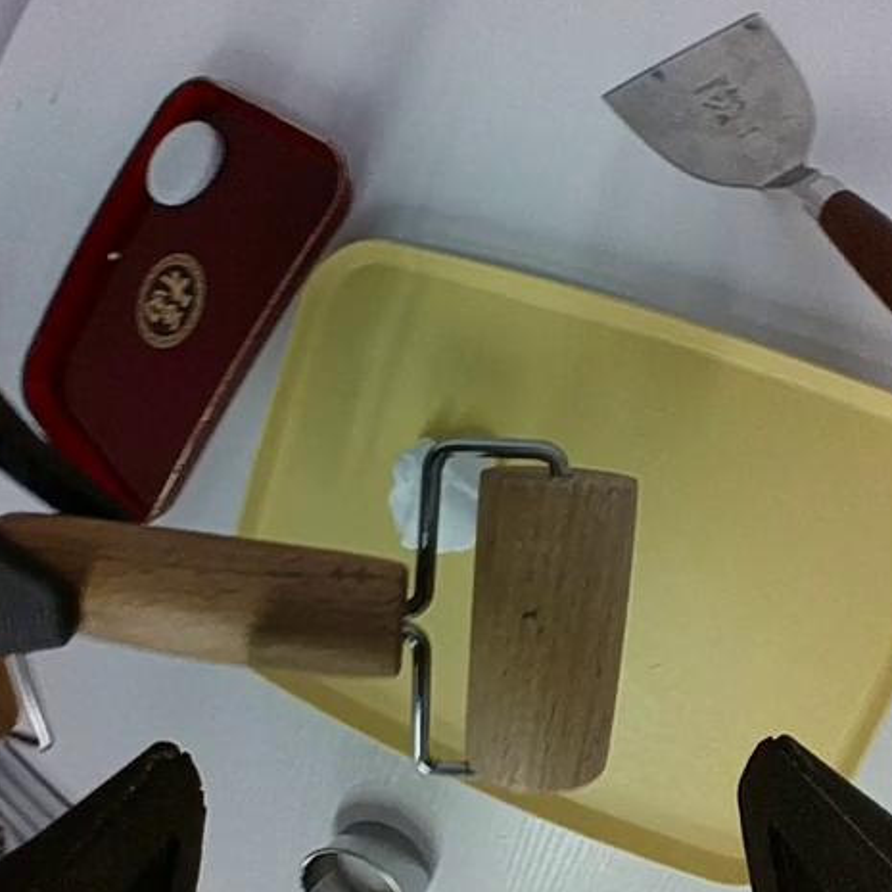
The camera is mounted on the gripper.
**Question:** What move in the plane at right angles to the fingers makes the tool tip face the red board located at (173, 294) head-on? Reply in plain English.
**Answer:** 178 mm to the left and 12 mm up, then it's aligned.

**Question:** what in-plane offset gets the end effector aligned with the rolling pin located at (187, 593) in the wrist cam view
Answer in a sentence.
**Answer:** Move 55 mm to the left and 14 mm up to align with the rolling pin located at (187, 593).

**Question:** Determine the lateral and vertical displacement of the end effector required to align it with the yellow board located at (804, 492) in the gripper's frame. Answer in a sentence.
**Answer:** To center the yellow board located at (804, 492) on the tool axis, the gripper moves 129 mm to the right and 36 mm down.

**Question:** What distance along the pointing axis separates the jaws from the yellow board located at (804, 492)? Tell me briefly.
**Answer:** About 149 mm, forward only.

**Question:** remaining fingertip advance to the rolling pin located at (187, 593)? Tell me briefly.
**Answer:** Approx. 27 mm.

